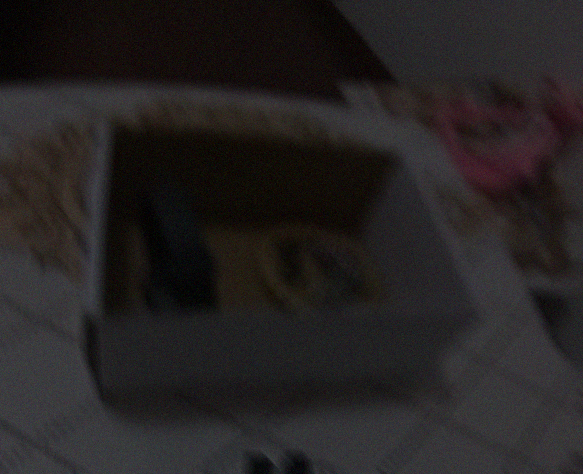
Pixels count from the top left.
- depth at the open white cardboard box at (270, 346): 21 cm.
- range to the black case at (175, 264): 23 cm.
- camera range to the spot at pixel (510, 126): 91 cm.
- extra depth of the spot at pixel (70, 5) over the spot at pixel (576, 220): 58 cm.
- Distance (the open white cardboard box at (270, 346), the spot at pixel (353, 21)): 167 cm.
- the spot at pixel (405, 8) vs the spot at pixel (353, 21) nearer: The spot at pixel (405, 8).
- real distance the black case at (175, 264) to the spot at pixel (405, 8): 139 cm.
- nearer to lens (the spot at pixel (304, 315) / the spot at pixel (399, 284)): The spot at pixel (304, 315).
